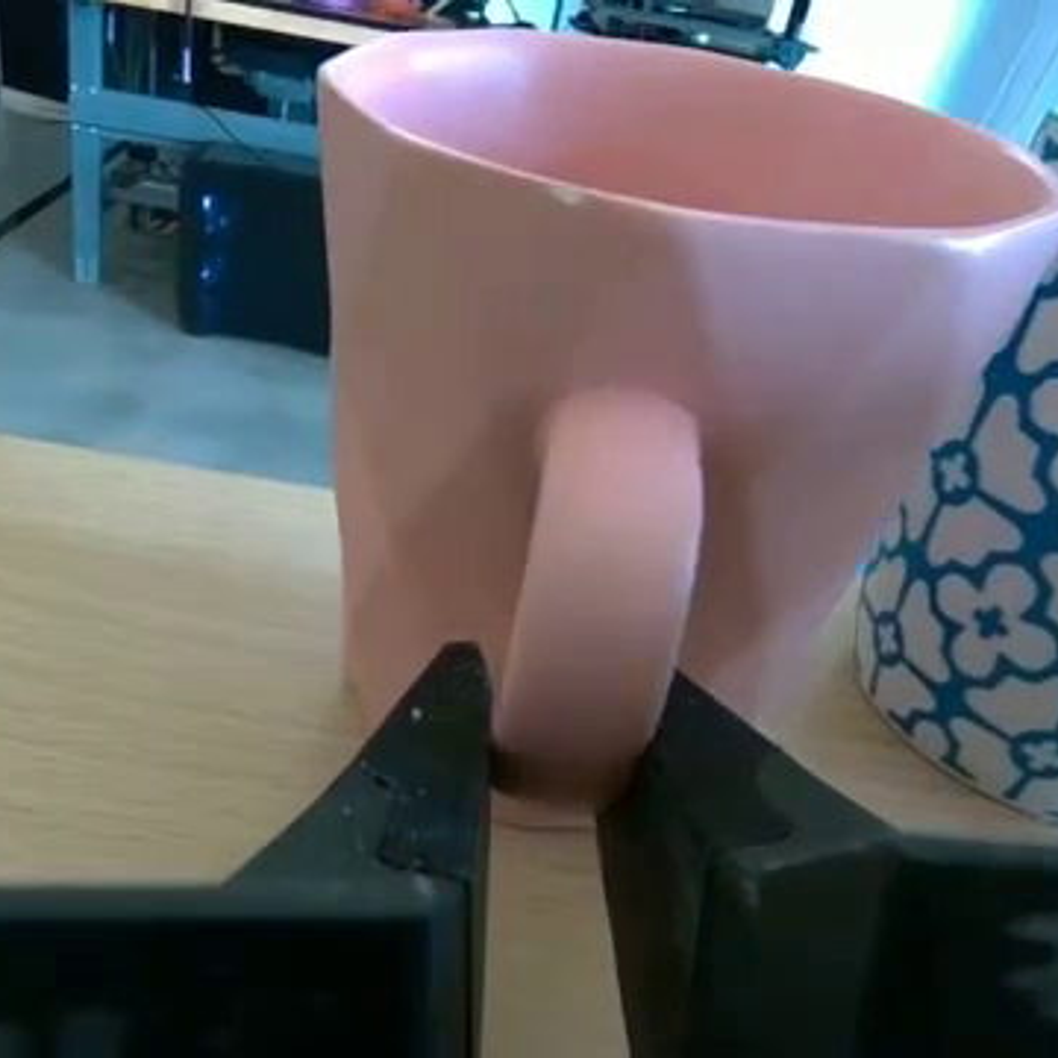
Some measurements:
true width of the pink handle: 1.5 cm.
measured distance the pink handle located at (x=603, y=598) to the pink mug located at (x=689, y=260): 3.2 cm.
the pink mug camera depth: 8.6 cm.
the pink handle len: 3.9 cm.
